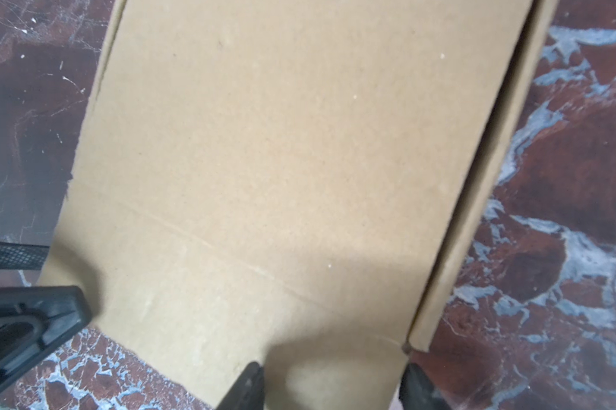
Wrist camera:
Q: To aim at the cardboard at (300, 82), must I shift up or down in what my camera sees?
A: up
Q: gripper pushed 2 cm where it points... still short of the cardboard at (300, 82)? Reply YES or NO.
A: YES
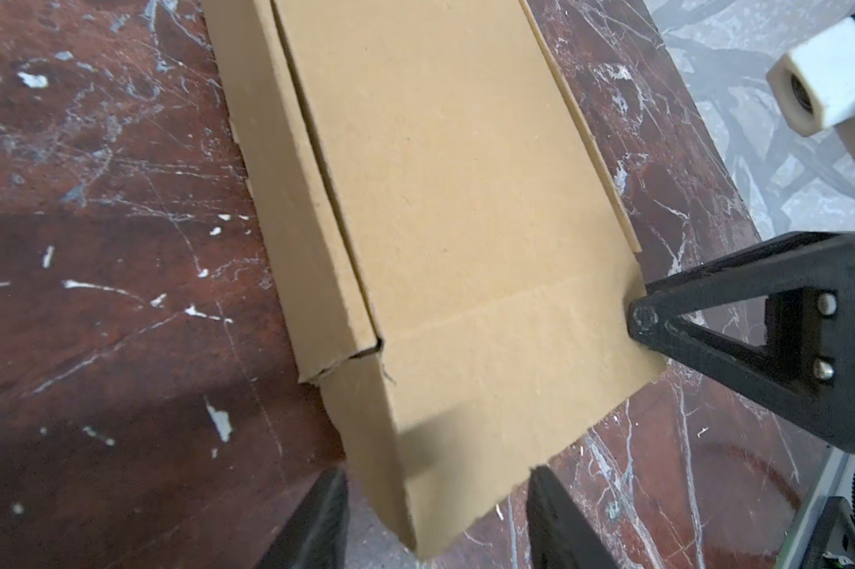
Q: To aim at the plain tan cardboard paper box at (451, 244), must I shift up or down in what my camera sees?
A: up
Q: gripper pushed 10 cm where it points... still short of the plain tan cardboard paper box at (451, 244)? Reply YES or NO.
A: NO
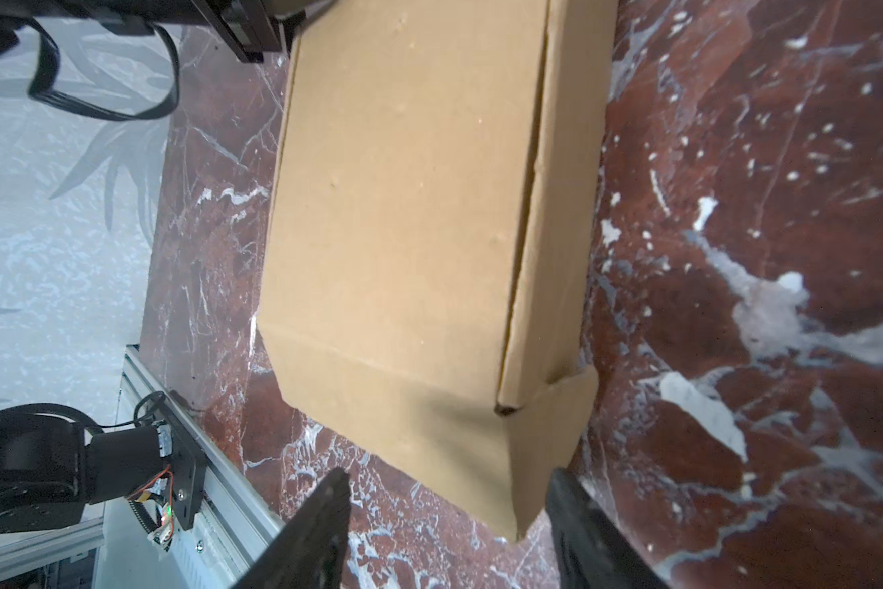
Q: To aim at the cardboard at (421, 303), must I shift up or down in what my camera sees?
A: up
Q: gripper pushed 2 cm where it points... still short of the cardboard at (421, 303)? Reply YES or NO.
A: YES
